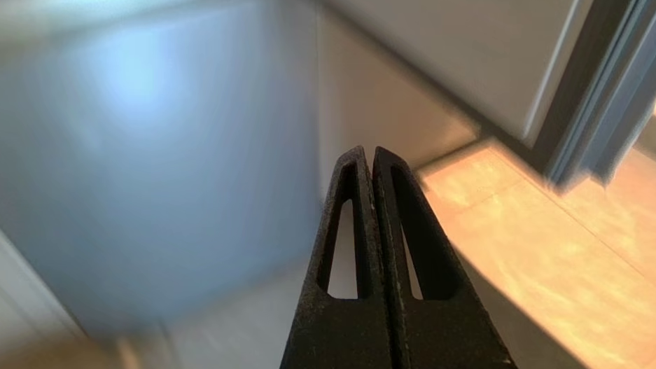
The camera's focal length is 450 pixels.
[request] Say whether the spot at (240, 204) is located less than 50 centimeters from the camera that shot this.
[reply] Nope.
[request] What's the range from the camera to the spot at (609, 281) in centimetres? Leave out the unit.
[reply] 130.4
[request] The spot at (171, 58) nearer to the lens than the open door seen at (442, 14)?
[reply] Nope.
